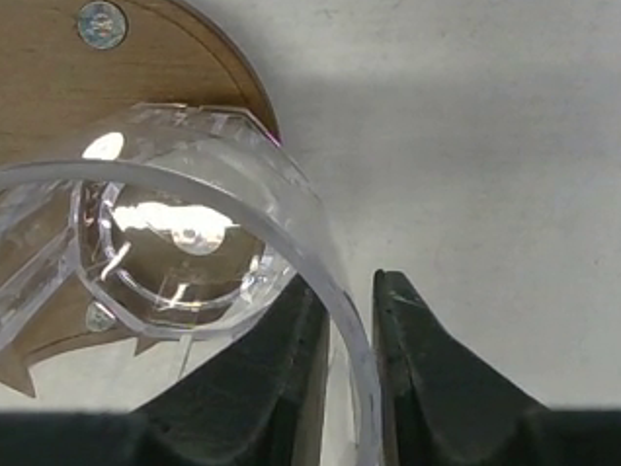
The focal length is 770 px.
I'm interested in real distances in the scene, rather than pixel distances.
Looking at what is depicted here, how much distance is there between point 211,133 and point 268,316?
0.255 ft

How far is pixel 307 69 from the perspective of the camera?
0.21 meters

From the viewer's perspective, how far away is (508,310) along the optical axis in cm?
24.2

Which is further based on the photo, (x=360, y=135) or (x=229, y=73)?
(x=360, y=135)

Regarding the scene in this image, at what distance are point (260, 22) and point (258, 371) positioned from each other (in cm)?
13.7

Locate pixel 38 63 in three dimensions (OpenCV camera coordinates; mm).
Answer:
(-65, -41, 186)

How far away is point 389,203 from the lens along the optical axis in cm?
22.9

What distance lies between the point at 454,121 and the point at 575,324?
0.261 ft

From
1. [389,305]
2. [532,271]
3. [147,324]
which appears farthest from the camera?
[532,271]

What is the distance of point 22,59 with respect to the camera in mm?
186

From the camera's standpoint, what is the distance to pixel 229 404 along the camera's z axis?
8.3 centimetres

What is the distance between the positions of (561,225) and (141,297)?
0.410 ft

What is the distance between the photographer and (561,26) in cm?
20.9

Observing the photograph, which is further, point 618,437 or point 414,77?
point 414,77

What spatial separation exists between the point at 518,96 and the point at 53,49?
12.5cm

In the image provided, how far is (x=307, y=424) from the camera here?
10.2cm

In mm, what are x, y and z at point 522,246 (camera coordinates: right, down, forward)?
(65, 4, 234)

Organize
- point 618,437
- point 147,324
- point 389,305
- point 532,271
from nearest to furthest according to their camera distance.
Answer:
point 618,437 → point 389,305 → point 147,324 → point 532,271

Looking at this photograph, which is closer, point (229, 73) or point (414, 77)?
point (229, 73)

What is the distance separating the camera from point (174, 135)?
181 millimetres

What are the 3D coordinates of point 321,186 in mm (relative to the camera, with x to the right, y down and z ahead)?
(3, -14, 226)

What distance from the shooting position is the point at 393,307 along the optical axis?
11.9cm
